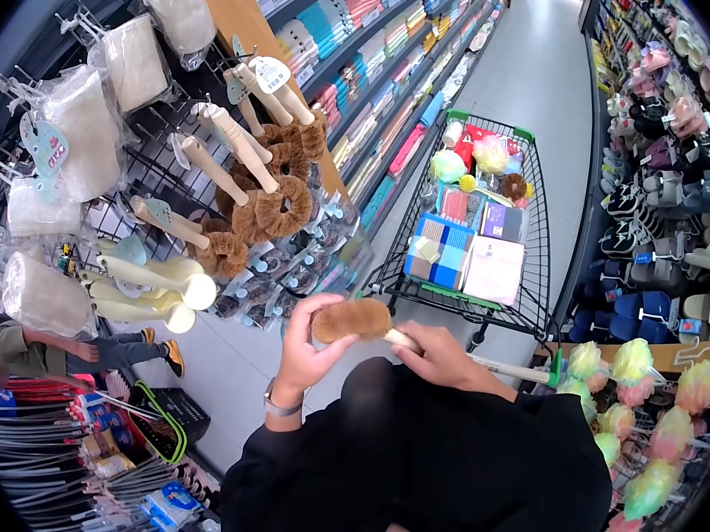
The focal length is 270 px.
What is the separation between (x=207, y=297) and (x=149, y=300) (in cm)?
12.8

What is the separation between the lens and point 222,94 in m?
0.314

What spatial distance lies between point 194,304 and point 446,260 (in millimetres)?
676

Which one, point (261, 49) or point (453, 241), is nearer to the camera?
point (261, 49)

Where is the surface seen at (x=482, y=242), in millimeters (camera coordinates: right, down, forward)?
(419, -75, 828)

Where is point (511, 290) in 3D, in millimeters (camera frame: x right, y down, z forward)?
(512, 84, 787)

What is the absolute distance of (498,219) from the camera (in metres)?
0.807

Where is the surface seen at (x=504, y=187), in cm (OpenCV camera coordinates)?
(53.3, -28.0, 84.3)

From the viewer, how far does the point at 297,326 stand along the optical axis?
0.935 feet

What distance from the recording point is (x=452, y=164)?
32.69 inches

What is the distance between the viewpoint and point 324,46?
0.550m

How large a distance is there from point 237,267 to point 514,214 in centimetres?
82.7

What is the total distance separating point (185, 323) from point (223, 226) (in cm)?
17.7

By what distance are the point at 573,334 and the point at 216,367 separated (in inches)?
99.55

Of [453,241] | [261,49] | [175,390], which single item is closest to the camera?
[261,49]

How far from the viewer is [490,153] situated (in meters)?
0.787

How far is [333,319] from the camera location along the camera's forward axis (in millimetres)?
275

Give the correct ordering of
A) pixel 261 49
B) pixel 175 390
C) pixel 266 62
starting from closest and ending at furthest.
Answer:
pixel 266 62 → pixel 261 49 → pixel 175 390

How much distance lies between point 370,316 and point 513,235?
2.408ft

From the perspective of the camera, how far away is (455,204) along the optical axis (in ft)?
2.829

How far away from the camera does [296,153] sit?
1.369 feet

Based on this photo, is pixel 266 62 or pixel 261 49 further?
pixel 261 49

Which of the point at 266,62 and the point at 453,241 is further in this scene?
the point at 453,241
